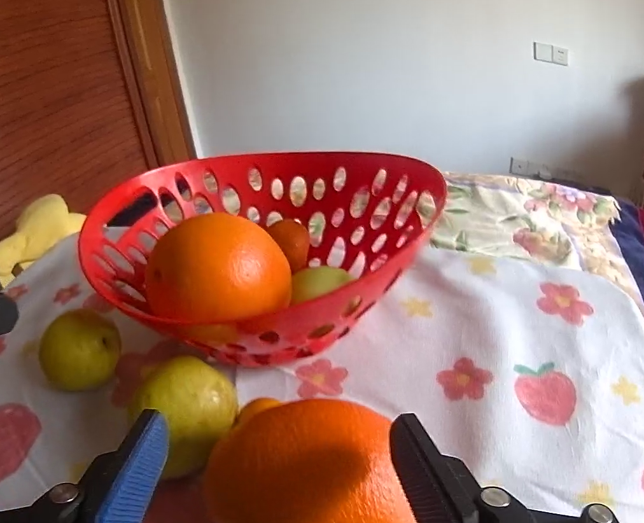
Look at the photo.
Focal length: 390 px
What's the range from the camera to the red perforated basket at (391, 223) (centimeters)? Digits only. 29.3
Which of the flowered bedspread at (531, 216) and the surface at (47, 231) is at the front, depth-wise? surface at (47, 231)
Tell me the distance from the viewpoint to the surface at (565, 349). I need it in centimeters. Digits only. 24.3
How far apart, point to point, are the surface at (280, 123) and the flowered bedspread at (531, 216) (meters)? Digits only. 1.466
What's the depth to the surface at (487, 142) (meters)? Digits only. 1.773
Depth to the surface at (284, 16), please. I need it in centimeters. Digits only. 168.5
